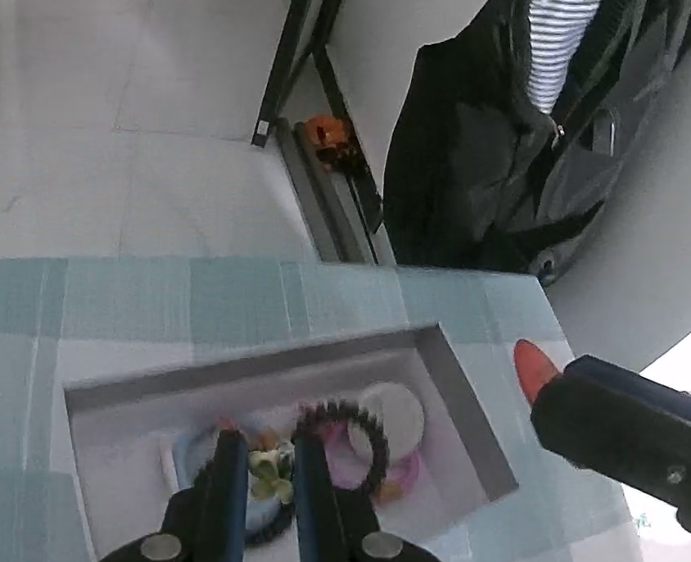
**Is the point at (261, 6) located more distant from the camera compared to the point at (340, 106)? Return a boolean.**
True

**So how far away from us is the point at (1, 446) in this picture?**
188 mm

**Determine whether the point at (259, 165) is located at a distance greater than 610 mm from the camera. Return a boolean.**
True

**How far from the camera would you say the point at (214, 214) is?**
911 mm

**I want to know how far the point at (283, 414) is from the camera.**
246 mm

